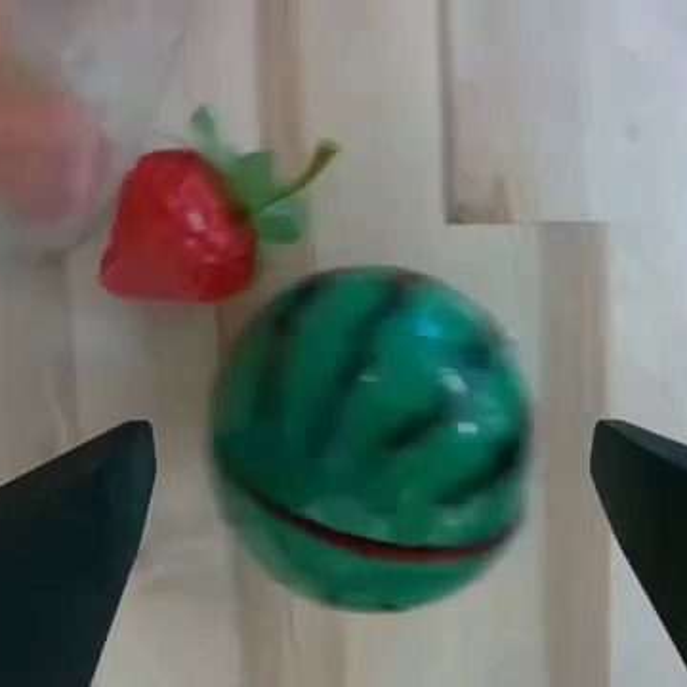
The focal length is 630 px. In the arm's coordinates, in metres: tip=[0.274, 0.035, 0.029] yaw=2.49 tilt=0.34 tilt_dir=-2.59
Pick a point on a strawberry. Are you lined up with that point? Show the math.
Strawberry: pixel (184, 226)
Where the gripper would land: (393, 446)
Error right in the picture ≈ -0.037 m
Error up in the picture ≈ 0.039 m
Picture right, in the arm's axes = (cos(yaw), sin(yaw)) = (cos(2.49), sin(2.49)) = (-0.795, 0.606)
Picture up, in the arm's axes = (-sin(yaw), cos(yaw)) = (-0.606, -0.795)
Move = error right × picture right + error up × picture up = -0.037 × (-0.795, 0.606) + 0.039 × (-0.606, -0.795) = (0.006, -0.053) m
New position = tip + move = (0.274, 0.035) + (0.006, -0.053) = (0.280, -0.018) m
Distance to move = √(0.006² + (-0.053)²) = 0.053 m
Lined up (within 0.02 m)? 0.053 ≥ 0.02, so no
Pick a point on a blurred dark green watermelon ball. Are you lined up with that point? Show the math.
Blurred dark green watermelon ball: pixel (365, 437)
Where the gripper would land: (393, 446)
Error right in the picture ≈ -0.006 m
Error up in the picture ≈ 0.003 m
Picture right, in the arm's axes = (cos(yaw), sin(yaw)) = (cos(2.49), sin(2.49)) = (-0.795, 0.606)
Picture up, in the arm's axes = (-sin(yaw), cos(yaw)) = (-0.606, -0.795)
Move = error right × picture right + error up × picture up = -0.006 × (-0.795, 0.606) + 0.003 × (-0.606, -0.795) = (0.003, -0.006) m
New position = tip + move = (0.274, 0.035) + (0.003, -0.006) = (0.277, 0.029) m
Distance to move = √(0.003² + (-0.006)²) = 0.007 m
Lined up (within 0.02 m)? 0.007 < 0.02, so yes
